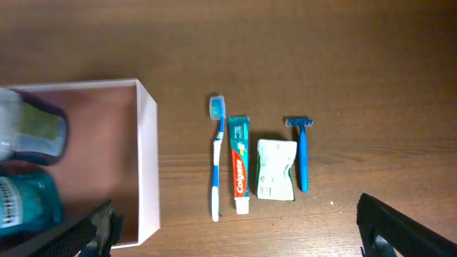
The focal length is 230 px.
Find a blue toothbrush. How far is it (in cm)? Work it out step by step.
Position in the image: (216, 100)
Opposite edges: (217, 96), (217, 220)
Span in pixels = 220 - 96 = 124 px
True span ≈ 18.6 cm
Distance from the camera = focal length × true span / span in pixels = 230 × 18.6 / 124 = 34.5 cm
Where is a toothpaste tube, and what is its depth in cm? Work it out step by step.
Position in the image: (238, 122)
Opposite edges: (238, 116), (238, 213)
Span in pixels = 213 - 116 = 97 px
True span ≈ 14.5 cm
Distance from the camera = focal length × true span / span in pixels = 230 × 14.5 / 97 = 34.4 cm
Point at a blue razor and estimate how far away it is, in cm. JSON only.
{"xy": [302, 122], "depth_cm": 36.8}
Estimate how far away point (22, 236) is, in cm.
27.0
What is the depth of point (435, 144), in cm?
38.2
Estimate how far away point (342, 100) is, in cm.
39.2
